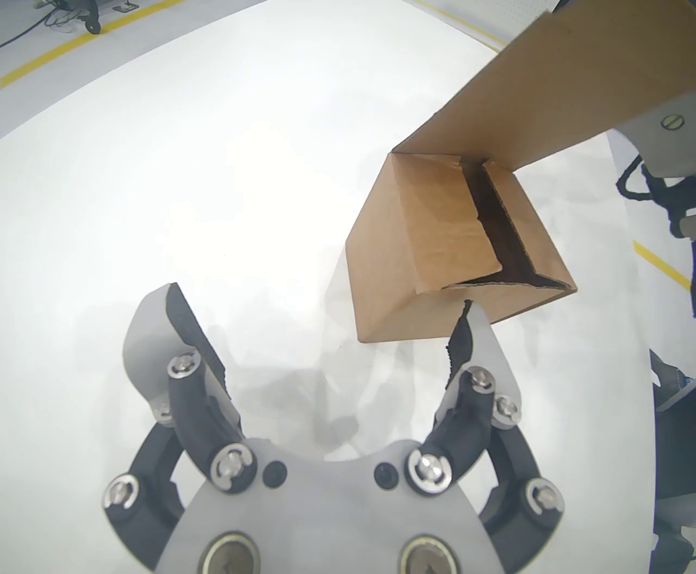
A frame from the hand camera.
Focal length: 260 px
- depth of the point at <439, 254>: 10.7 centimetres
- more distant of the point at <105, 26> / the point at <368, 95>: the point at <105, 26>
- the point at <368, 95> to the point at <573, 162> straight line: 31.3 centimetres
- measured depth of the point at <98, 526>: 10.4 centimetres
